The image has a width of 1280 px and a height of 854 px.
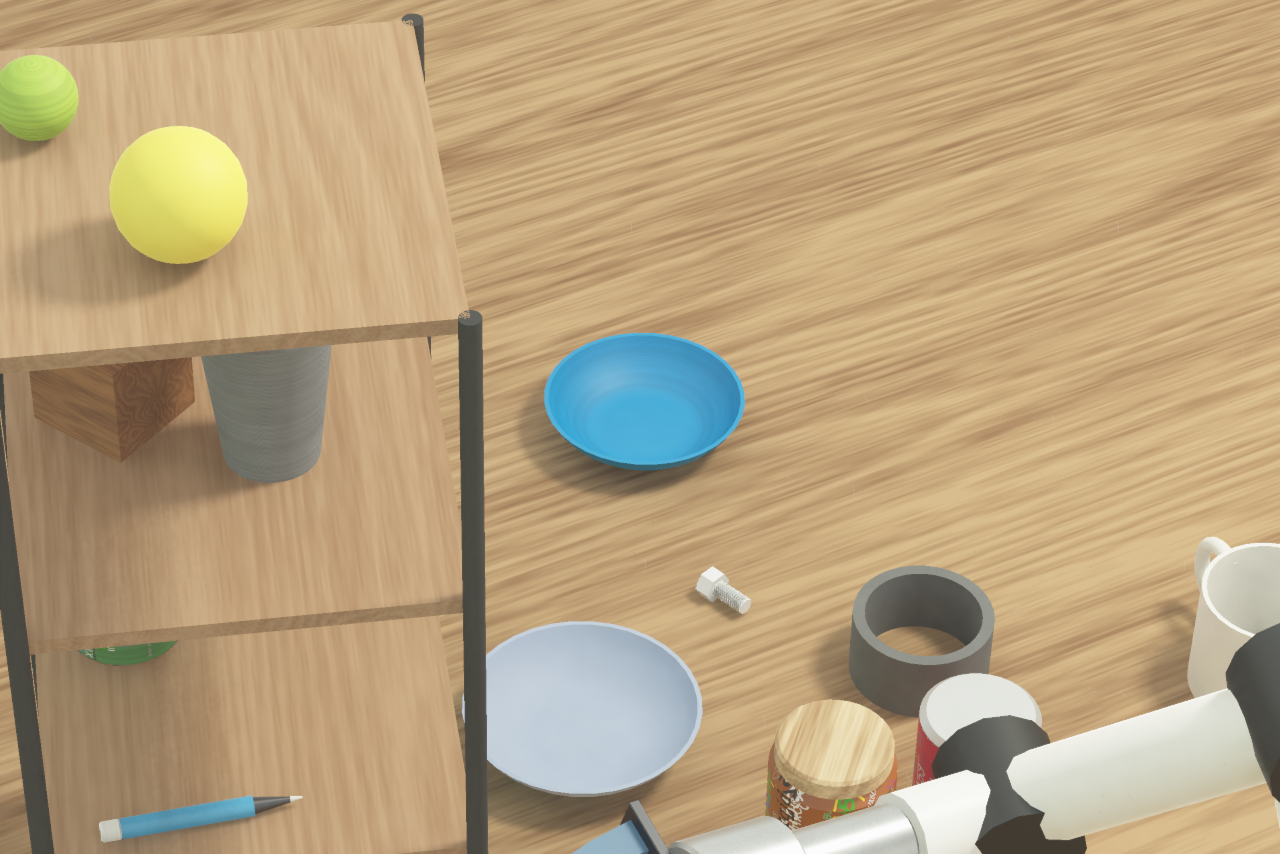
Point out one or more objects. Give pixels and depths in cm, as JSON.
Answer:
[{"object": "ball", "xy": [37, 98], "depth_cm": 188.0}]

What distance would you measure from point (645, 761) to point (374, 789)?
0.320 meters

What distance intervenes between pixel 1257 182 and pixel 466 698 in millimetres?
1080

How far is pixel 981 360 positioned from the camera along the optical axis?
8.802ft

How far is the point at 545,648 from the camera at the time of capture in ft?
7.968

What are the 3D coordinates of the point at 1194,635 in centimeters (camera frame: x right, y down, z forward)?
(35.7, 13.4, 242.2)

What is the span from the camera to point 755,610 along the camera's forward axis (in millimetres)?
2487

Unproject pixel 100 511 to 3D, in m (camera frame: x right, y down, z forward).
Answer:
(-0.284, 0.044, 1.981)

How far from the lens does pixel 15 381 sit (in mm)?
2058

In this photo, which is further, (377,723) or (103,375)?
(377,723)

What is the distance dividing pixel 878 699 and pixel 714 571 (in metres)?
0.148

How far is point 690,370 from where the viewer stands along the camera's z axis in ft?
8.671

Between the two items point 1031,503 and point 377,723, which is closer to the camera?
point 377,723

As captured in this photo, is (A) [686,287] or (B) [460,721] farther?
(A) [686,287]

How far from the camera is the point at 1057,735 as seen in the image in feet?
7.897

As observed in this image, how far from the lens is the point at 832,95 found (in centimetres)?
291.7

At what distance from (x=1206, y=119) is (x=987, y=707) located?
78.5cm

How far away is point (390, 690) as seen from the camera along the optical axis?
7.052ft
